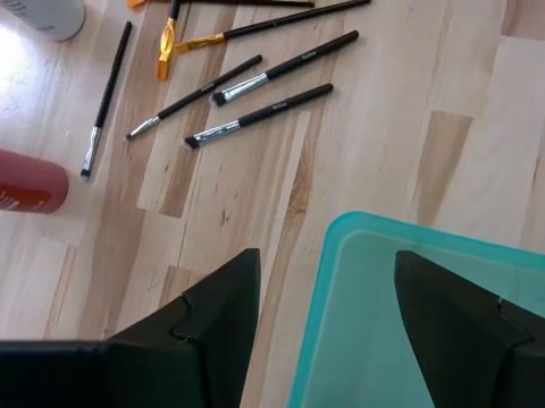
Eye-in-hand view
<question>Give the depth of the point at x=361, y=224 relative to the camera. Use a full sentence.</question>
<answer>Seen from the camera, the point at x=361, y=224 lies at a depth of 28.6 cm.</answer>
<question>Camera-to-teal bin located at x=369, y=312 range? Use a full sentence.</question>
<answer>The estimated depth of the teal bin located at x=369, y=312 from the camera is 27.8 cm.</answer>
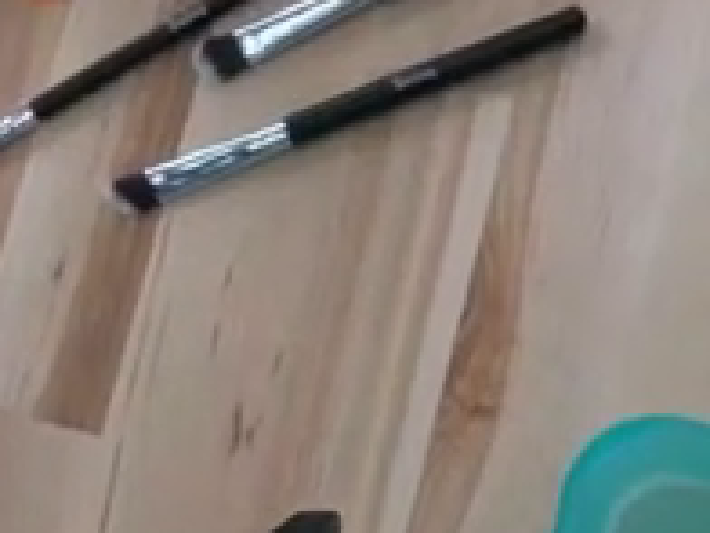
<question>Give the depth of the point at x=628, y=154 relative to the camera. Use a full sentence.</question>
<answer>Seen from the camera, the point at x=628, y=154 lies at a depth of 30.1 cm.</answer>
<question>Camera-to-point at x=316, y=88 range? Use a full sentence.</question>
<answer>The estimated depth of the point at x=316, y=88 from the camera is 32.6 cm.</answer>
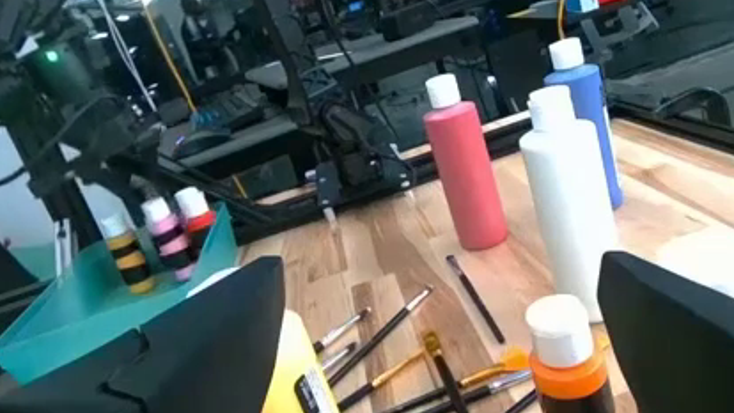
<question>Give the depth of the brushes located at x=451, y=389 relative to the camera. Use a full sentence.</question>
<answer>Seen from the camera, the brushes located at x=451, y=389 lie at a depth of 37.4 cm.</answer>
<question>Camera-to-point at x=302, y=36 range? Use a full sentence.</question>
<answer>The estimated depth of the point at x=302, y=36 from the camera is 71.6 cm.</answer>
